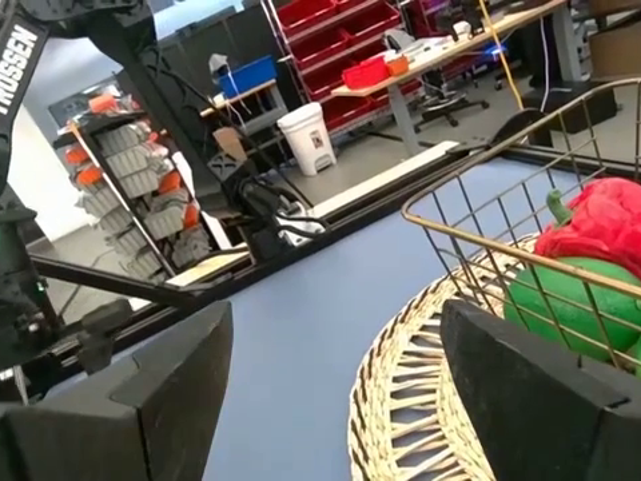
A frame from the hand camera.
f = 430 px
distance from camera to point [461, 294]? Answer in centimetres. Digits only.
37.2

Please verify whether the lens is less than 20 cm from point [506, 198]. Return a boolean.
false

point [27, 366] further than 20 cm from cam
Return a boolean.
true

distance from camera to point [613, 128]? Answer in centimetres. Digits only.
243.5

